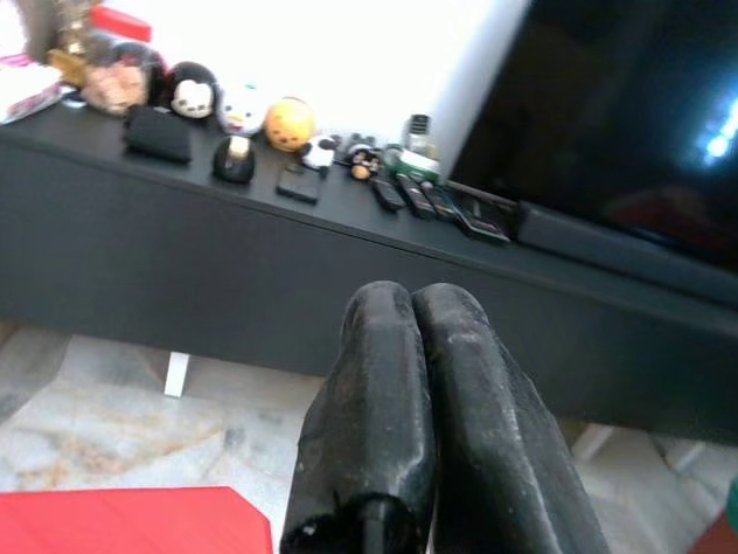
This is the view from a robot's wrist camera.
Input: i need the depth for the surface at [382, 203]
I need it in centimetres.
Output: About 89.0cm.
Input: Looking at this photo, what's the depth of the surface at [245, 77]? I need it in centimetres.
Output: About 97.9cm.
Input: the depth at the surface at [514, 276]? I need it in centimetres.
Output: About 88.6cm.
Input: Give the depth of the surface at [91, 437] relative to the camera. I need it in centimetres.
Output: About 86.1cm.
Input: What's the distance to the surface at [480, 23] from the camera position? I need it in centimetres.
Output: About 99.5cm.
Input: Say how far the surface at [91, 437] is from the surface at [514, 276]. I need it in centimetres.
Output: About 84.7cm.
Input: distance from camera to the surface at [448, 196]? I need it in centimetres.
Output: About 100.6cm.
